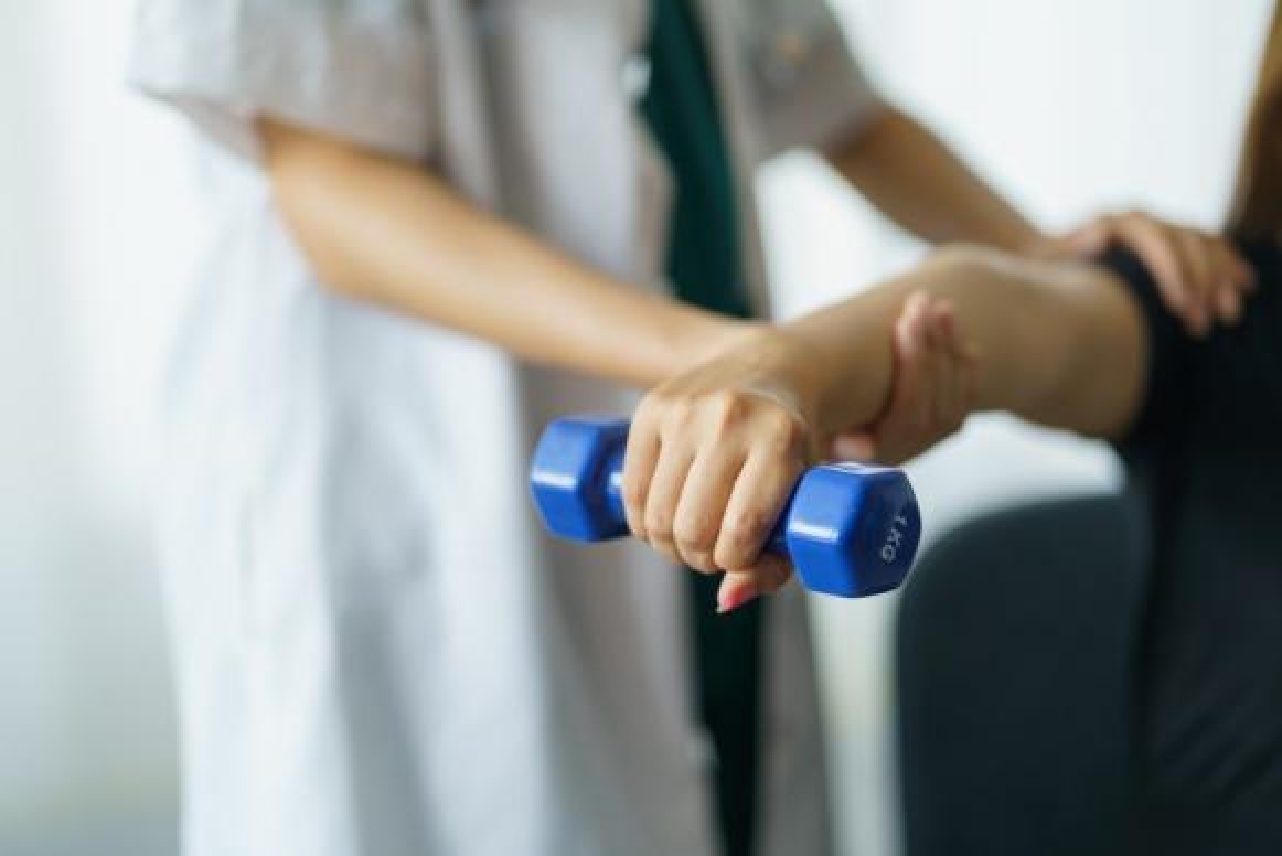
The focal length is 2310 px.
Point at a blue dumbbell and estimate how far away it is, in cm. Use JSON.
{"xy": [808, 532], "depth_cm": 93.6}
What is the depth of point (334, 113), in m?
1.24
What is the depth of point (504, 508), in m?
1.31
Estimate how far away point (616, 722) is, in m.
1.38
